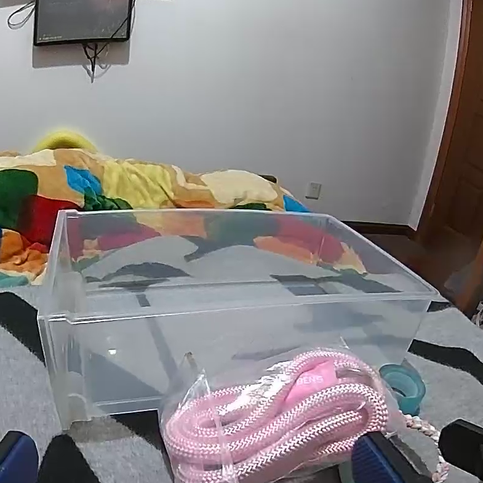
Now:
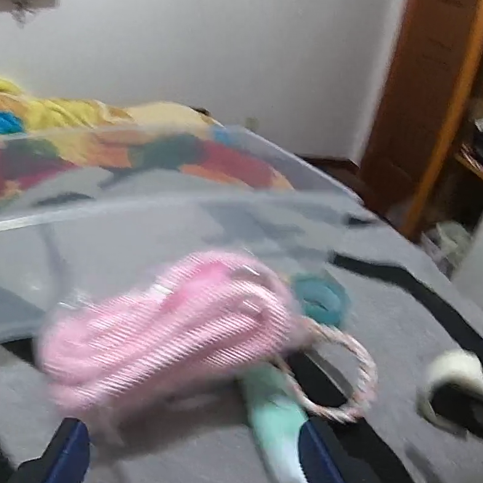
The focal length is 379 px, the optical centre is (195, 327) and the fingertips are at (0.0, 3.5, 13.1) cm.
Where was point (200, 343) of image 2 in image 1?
[316, 435]
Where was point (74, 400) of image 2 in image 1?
[204, 481]
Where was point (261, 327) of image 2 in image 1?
[364, 421]
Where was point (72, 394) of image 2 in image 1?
[203, 476]
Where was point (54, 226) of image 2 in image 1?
[175, 317]
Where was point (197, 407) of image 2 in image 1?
out of view
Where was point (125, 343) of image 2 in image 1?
[251, 432]
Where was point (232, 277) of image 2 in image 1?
[339, 375]
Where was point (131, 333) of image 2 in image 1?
[256, 424]
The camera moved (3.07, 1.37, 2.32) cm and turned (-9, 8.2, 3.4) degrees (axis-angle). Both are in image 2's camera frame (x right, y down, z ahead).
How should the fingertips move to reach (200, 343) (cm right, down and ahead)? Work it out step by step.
In image 1: (316, 435)
Lens distortion: too large to triangulate
Depth by eye ≈ 14.4 cm
Right of the camera = (x − centre x) × depth ÷ focal length = (200 − 195) × 14.4 ÷ 379 = 0.2 cm
Down from the camera = (y − centre y) × depth ÷ focal length = (343 − 327) × 14.4 ÷ 379 = 0.6 cm
From the fingertips = (right, down, depth) − fingertips = (0.2, 0.6, 14.4) − (0.0, 3.5, 13.1) = (0.2, -2.9, 1.3) cm
Between the fingers? no
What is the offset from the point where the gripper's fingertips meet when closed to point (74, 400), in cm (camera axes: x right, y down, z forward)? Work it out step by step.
In image 1: (204, 481)
Lens distortion: too large to triangulate
Depth by eye ≈ 13.4 cm
Right of the camera ≈ -4.5 cm
Down from the camera ≈ 2.7 cm
From the fingertips = (right, down, depth) − fingertips = (-4.5, 2.7, 13.4) − (0.0, 3.5, 13.1) = (-4.5, -0.8, 0.3) cm
Between the fingers? maybe
